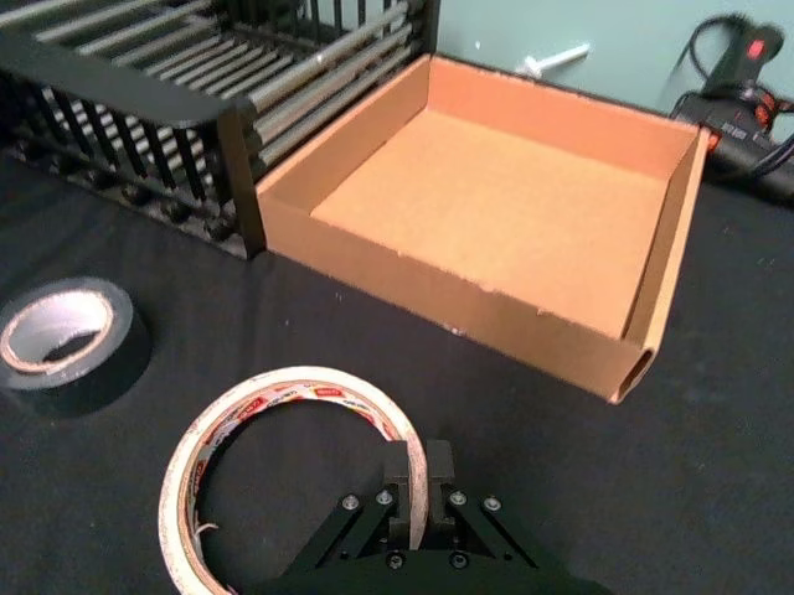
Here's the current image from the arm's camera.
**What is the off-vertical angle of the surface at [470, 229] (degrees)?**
About 90°

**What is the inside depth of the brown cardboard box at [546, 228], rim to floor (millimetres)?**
About 37 mm

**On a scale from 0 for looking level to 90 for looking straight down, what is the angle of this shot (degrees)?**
About 48°

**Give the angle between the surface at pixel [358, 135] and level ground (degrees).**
About 89°

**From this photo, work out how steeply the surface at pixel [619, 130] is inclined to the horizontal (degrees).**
About 86°

